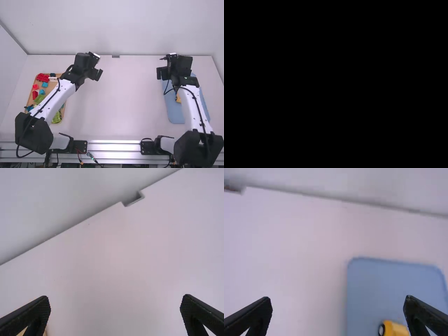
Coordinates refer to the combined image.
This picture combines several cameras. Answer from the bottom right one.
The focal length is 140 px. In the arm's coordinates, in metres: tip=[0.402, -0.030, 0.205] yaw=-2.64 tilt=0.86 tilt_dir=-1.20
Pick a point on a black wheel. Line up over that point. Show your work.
Black wheel: at (381, 330)
Going straight down, the gripper lands at: (323, 308)
Offset right in the picture ≈ 0.131 m
Offset up in the picture ≈ -0.047 m
Picture right, in the arm's axes = (cos(yaw), sin(yaw)) = (cos(-2.64), sin(-2.64)) = (-0.877, -0.481)
Picture up, in the arm's axes = (-sin(yaw), cos(yaw)) = (0.481, -0.877)
Move = offset right × picture right + offset up × picture up = 0.131 × (-0.877, -0.481) + (-0.047) × (0.481, -0.877) = (-0.137, -0.022) m
Goal = tip + move = (0.402, -0.030) + (-0.137, -0.022) = (0.265, -0.052) m
Distance to move = √((-0.137)² + (-0.022)²) = 0.139 m
Already lined up (within 0.02 m)? 0.139 ≥ 0.02, so no
